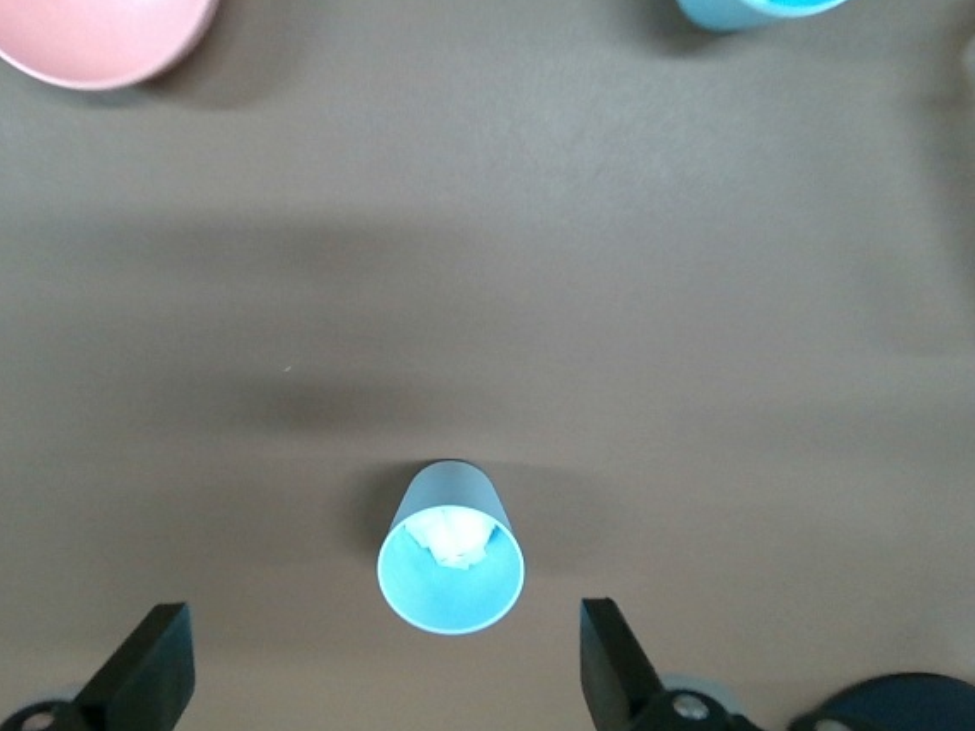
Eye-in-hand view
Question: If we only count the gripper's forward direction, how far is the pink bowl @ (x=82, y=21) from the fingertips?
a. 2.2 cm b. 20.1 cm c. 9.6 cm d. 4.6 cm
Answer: b. 20.1 cm

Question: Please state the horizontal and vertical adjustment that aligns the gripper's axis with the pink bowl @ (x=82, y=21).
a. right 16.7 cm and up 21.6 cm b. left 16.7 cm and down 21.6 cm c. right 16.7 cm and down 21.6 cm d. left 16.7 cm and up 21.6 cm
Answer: d. left 16.7 cm and up 21.6 cm

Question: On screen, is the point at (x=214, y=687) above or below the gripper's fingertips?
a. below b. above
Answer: a. below

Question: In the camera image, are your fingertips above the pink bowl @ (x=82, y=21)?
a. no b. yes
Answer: a. no

